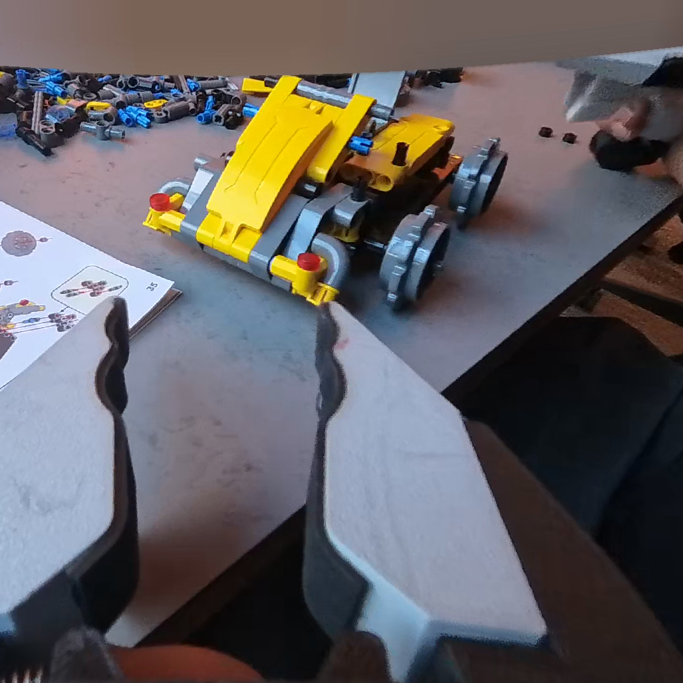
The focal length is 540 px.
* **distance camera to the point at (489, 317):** 24cm
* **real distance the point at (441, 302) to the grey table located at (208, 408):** 11cm
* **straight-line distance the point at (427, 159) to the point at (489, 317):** 7cm
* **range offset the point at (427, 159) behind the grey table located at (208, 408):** 8cm
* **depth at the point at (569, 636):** 7cm
